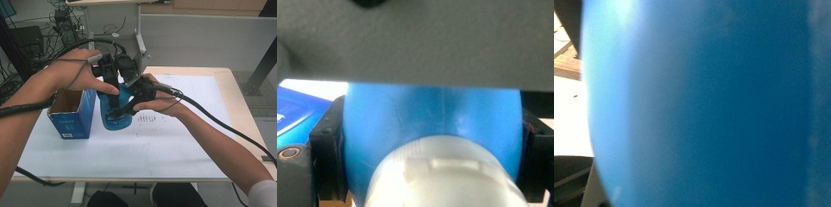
the blue bottle at (429,121) distance from viewpoint ... 8.2 centimeters
depth of the surface at (506,163) ... 8.9 centimeters
the surface at (380,194) depth value ... 6.4 centimeters
the surface at (532,199) depth from viewpoint ... 10.2 centimeters
